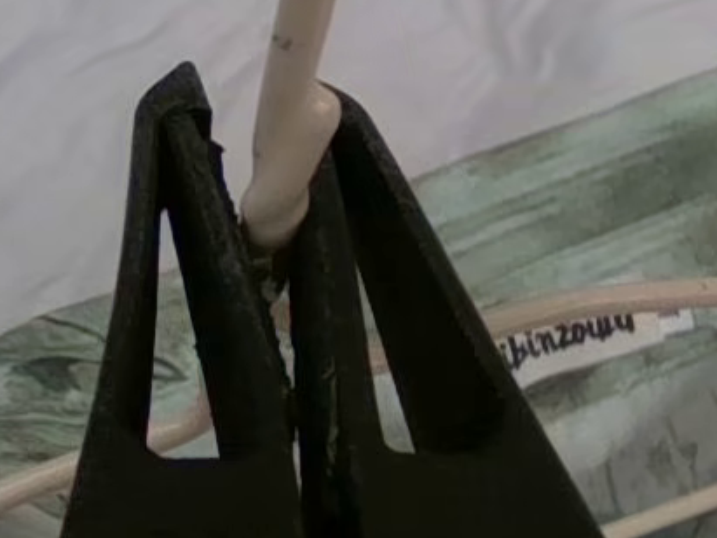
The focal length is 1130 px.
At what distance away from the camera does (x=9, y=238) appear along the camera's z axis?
58.9cm

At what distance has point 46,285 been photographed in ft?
1.905

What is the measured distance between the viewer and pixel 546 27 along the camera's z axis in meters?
0.633

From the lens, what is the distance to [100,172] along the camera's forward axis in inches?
23.93

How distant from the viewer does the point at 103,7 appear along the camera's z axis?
654 mm
